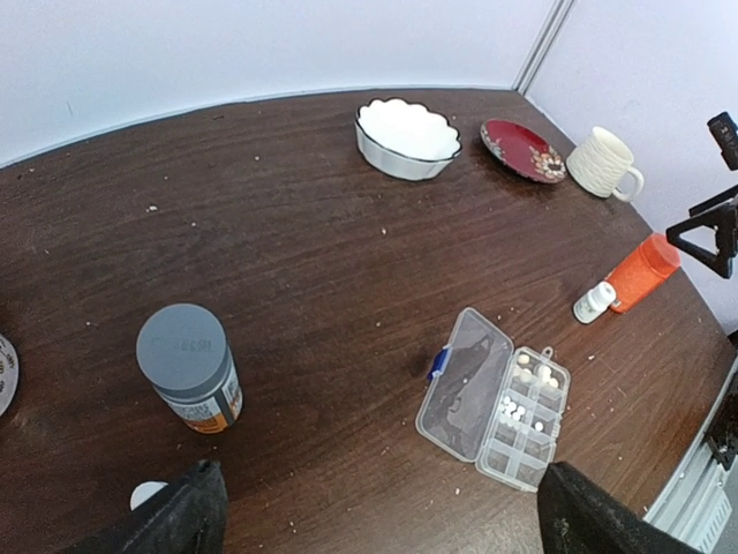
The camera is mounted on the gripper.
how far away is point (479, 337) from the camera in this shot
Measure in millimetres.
351
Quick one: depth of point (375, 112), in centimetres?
48
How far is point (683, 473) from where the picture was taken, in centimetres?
33
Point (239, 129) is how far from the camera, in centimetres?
45
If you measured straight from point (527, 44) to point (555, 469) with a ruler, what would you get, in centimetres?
88
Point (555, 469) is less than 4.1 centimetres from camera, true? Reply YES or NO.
NO
